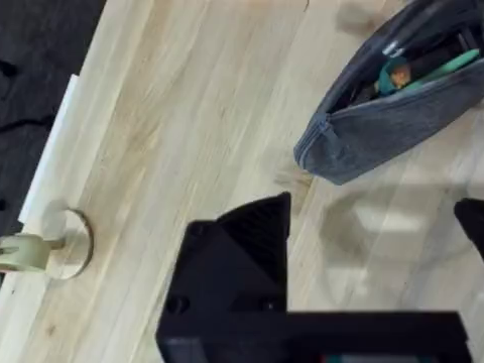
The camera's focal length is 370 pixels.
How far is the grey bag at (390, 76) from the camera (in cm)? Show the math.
Physical span ≈ 11.2 cm
Opposite edges: (363, 44), (437, 130)
Span in the image = √((437 − 363)² + (130 − 44)²) = 113 px
Depth = focal length × physical span ÷ span in the image = 370 × 11.2 ÷ 113 = 36.7 cm
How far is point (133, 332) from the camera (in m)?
0.494
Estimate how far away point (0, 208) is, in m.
1.785
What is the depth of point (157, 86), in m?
0.514
